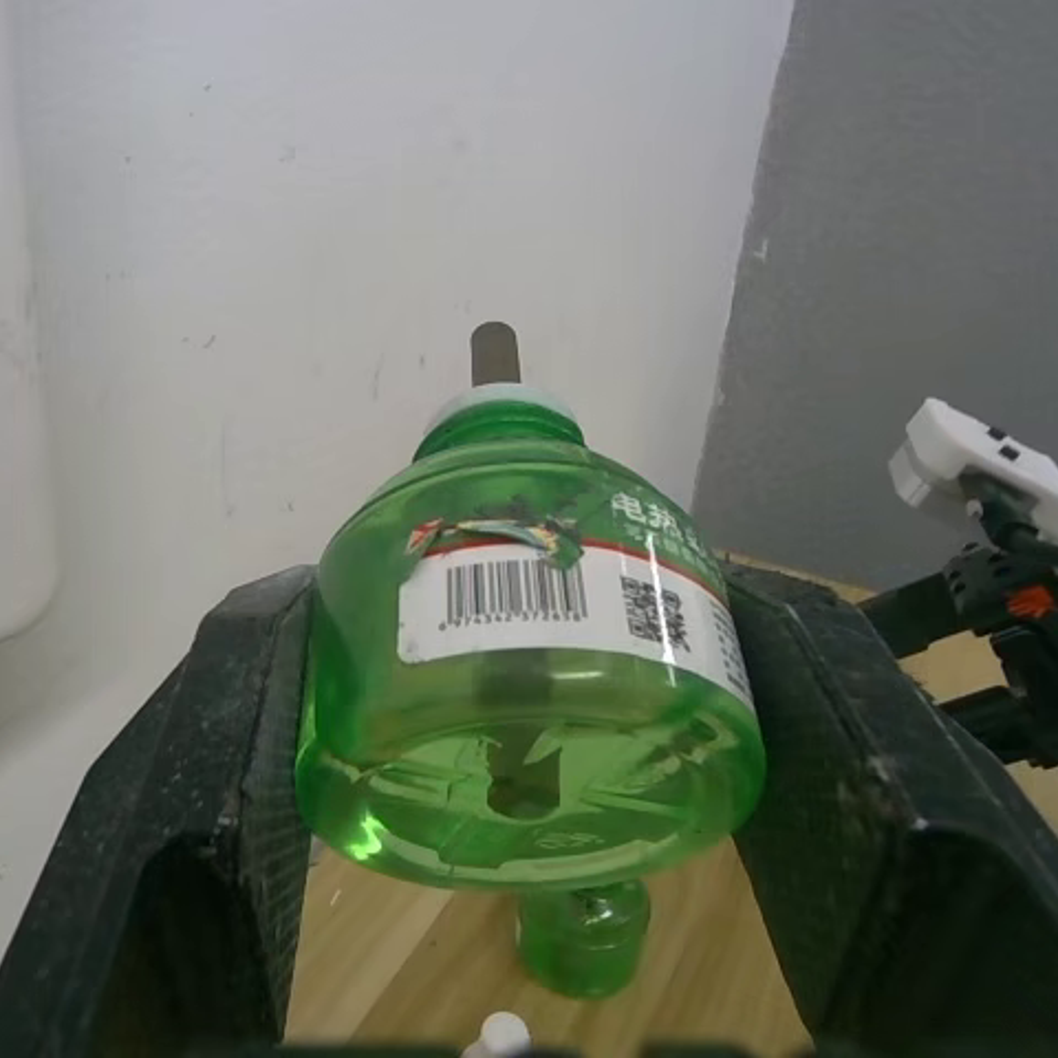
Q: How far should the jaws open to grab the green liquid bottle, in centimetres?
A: 4.5 centimetres
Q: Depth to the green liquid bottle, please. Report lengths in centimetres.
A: 6.4 centimetres
